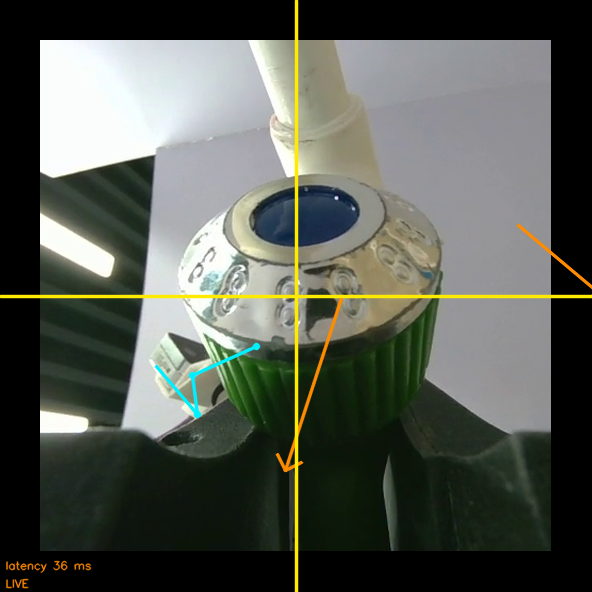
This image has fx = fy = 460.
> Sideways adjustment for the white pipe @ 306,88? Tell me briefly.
Looks like 10 mm to the left.
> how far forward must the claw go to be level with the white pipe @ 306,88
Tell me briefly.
59 mm more.
